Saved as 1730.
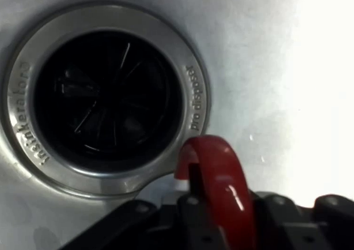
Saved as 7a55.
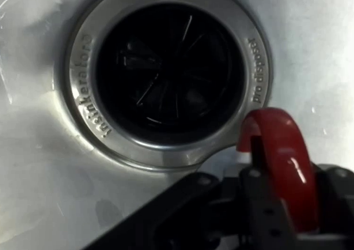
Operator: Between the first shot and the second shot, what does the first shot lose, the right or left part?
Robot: left
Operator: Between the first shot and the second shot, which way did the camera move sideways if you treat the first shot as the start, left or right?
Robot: left
